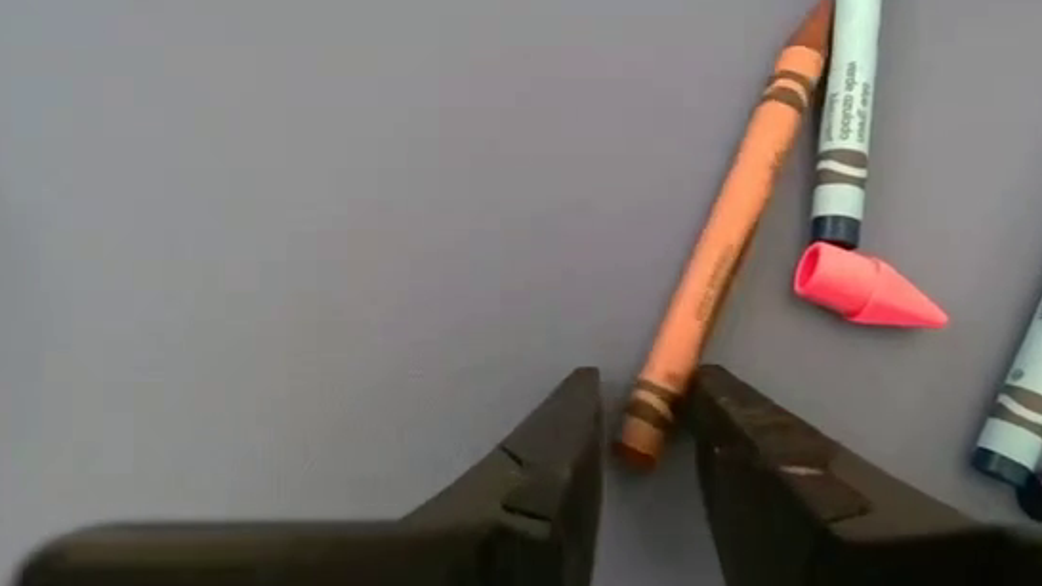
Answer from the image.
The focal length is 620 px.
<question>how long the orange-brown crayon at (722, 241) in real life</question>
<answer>About 0.093 m</answer>
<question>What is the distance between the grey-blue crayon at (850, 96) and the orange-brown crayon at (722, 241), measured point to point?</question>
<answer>About 0.035 m</answer>
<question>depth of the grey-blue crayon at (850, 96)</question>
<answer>About 0.109 m</answer>
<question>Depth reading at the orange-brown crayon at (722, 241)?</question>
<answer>About 0.107 m</answer>
